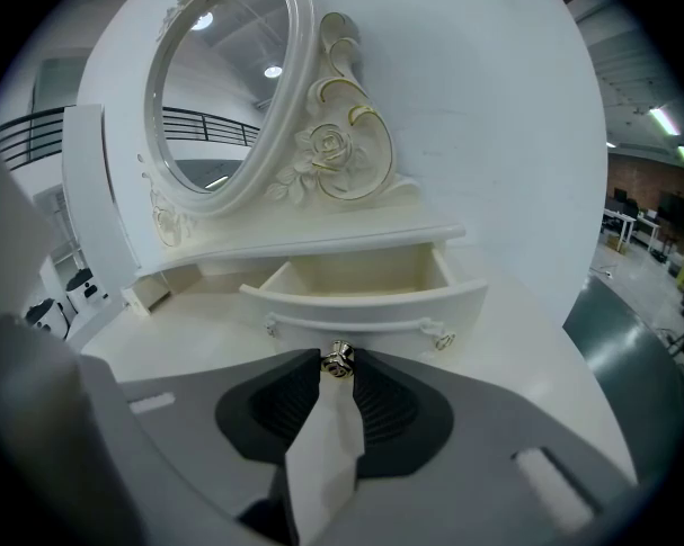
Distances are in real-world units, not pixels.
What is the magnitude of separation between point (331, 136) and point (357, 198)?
0.317 feet

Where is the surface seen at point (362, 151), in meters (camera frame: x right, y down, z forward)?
(0.029, -0.170, 0.206)

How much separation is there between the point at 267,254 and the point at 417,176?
237 mm

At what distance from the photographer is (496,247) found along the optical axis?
0.814ft

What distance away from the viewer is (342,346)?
11.0 centimetres

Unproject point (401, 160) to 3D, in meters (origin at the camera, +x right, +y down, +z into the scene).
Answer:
(0.088, -0.165, 0.215)

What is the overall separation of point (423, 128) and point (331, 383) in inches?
13.26

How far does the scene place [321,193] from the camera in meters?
0.252

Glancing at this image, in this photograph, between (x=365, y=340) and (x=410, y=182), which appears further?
(x=410, y=182)

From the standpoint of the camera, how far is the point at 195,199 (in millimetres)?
296

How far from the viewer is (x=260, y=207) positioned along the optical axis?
28.3 centimetres

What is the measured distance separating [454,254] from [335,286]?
209 mm

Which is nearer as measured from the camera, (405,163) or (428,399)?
(428,399)

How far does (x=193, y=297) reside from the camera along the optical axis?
1.003 ft

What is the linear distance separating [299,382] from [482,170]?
0.349m

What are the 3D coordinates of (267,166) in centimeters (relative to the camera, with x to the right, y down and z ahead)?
(-12.0, -17.3, 23.4)

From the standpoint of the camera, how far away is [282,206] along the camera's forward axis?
0.904 ft

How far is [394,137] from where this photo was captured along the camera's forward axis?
0.664 ft

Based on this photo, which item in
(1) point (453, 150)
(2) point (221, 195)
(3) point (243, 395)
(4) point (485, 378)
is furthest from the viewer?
(2) point (221, 195)

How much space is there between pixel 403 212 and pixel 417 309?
15.4cm

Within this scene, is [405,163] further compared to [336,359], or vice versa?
[405,163]

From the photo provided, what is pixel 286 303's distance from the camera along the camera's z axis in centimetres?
11.2

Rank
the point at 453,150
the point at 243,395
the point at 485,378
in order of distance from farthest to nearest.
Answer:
the point at 453,150 > the point at 485,378 > the point at 243,395
